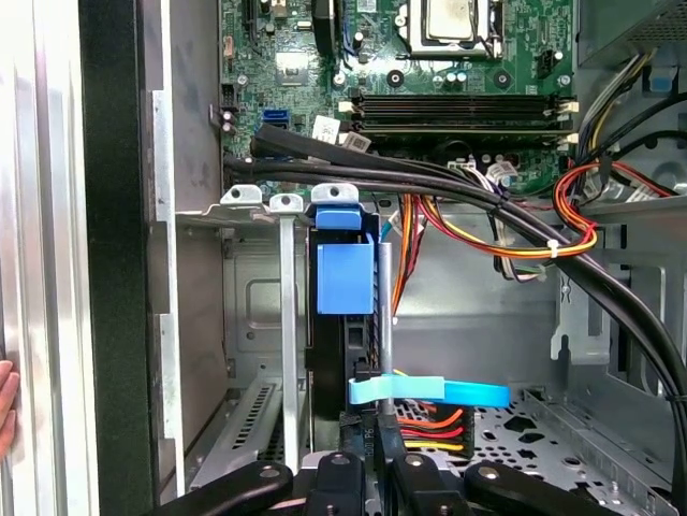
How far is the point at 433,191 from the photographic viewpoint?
233 mm

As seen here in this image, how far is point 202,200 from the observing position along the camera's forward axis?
0.809 ft

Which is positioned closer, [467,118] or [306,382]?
[306,382]

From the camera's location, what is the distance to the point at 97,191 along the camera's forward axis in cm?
13.6

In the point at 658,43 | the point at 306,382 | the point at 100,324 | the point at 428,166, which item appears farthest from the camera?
the point at 658,43

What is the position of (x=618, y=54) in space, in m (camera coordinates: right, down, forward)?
(0.184, -0.140, 0.282)

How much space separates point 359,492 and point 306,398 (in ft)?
0.23

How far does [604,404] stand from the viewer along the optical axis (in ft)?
0.88

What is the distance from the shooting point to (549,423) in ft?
0.88

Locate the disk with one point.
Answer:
(346, 312)

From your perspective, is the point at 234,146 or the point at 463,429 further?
the point at 234,146

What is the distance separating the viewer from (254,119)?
0.952 feet

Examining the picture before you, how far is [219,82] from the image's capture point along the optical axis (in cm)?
28.9

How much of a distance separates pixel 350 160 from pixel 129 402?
0.495 feet

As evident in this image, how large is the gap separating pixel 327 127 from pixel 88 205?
128 mm

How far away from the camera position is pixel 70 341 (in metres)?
0.31

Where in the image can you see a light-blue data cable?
(429, 392)

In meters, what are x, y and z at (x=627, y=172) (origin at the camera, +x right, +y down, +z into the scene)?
(0.172, -0.055, 0.255)

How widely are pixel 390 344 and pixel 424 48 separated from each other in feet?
0.71
